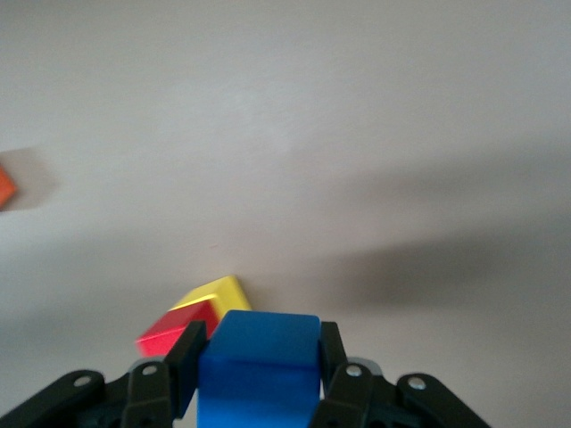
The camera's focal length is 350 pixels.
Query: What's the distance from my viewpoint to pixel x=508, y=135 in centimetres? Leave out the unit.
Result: 27.9
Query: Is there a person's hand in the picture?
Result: No, there is no hand in the picture.
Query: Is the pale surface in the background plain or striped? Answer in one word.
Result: Plain
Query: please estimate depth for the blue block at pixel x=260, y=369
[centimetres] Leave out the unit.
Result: 13.0
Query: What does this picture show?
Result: A black gripper holds a blue block over a pale grey surface, with red and yellow blocks just behind it and part of an orange object at the left edge.
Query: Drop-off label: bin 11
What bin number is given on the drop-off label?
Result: The drop-off label gives bin 11.
